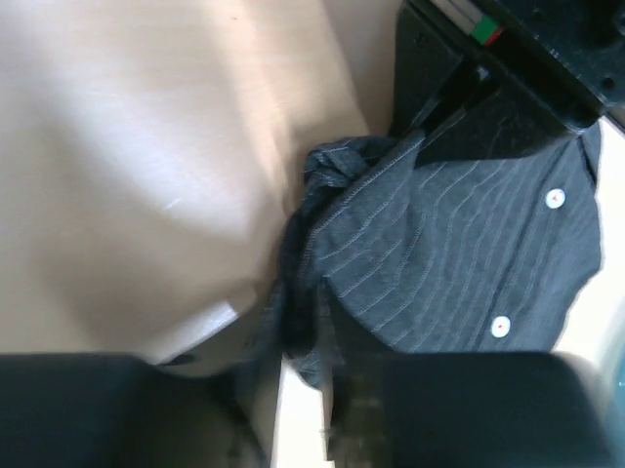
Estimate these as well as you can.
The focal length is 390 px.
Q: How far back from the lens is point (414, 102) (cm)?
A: 13.3cm
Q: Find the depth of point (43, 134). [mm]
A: 104mm
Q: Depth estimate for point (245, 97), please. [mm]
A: 138mm
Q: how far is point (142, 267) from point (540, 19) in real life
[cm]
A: 13.0cm
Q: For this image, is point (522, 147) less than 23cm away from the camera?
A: Yep
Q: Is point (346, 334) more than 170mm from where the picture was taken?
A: Nope
